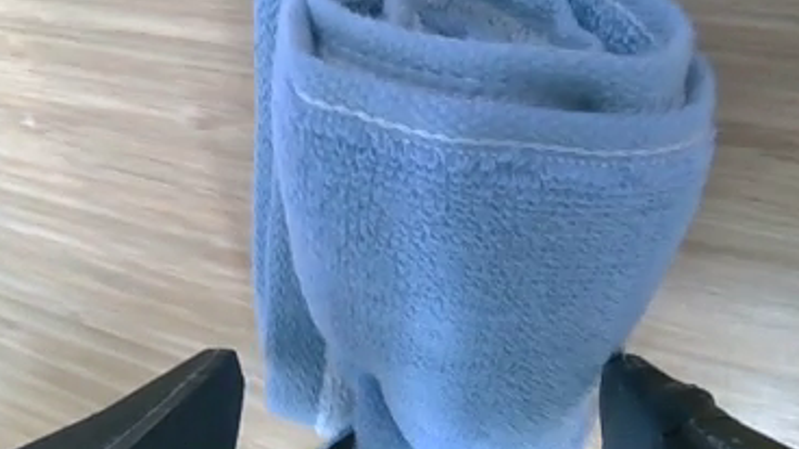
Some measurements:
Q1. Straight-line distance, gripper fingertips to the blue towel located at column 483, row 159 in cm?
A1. approx. 4.6 centimetres

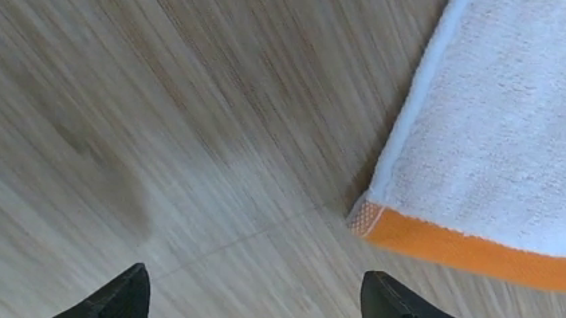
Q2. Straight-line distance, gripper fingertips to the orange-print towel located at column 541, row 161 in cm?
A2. approx. 9.3 centimetres

